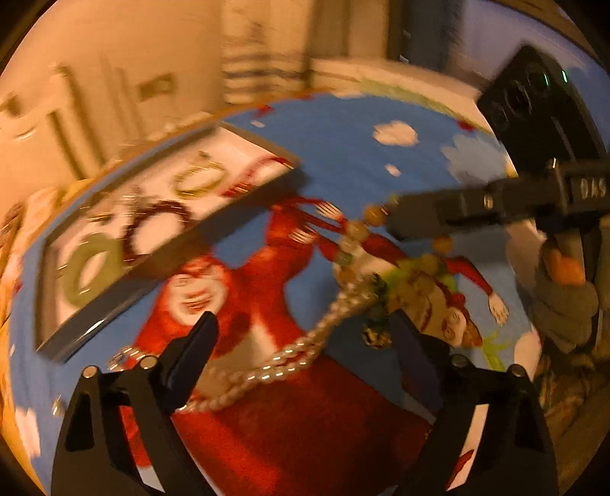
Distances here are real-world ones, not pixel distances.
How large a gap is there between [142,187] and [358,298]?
0.270 meters

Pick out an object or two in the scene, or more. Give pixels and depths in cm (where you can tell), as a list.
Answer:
- small dark charm (376, 332): 12.7 cm
- silver bead chain (305, 347)
- beads (357, 229): 10.1 cm
- tray (198, 237): 15.6 cm

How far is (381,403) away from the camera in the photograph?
102mm

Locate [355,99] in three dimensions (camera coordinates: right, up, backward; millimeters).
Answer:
(102, 304, -394)

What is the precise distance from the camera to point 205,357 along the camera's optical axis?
0.091 meters

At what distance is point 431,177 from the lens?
223 millimetres

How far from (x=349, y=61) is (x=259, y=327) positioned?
2.301 feet

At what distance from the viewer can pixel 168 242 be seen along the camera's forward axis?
5.49 inches

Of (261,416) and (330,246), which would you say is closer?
(261,416)

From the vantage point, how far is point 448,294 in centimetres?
14.0

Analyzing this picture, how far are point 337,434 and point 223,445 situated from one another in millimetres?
61

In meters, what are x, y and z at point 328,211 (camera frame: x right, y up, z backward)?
(0.020, 0.032, -0.191)

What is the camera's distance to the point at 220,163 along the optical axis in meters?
0.246

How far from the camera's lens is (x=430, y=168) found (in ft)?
0.769

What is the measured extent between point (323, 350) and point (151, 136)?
1.048 m

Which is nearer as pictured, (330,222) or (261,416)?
(261,416)

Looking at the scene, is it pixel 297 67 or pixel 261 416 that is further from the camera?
pixel 297 67

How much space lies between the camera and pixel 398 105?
0.368m
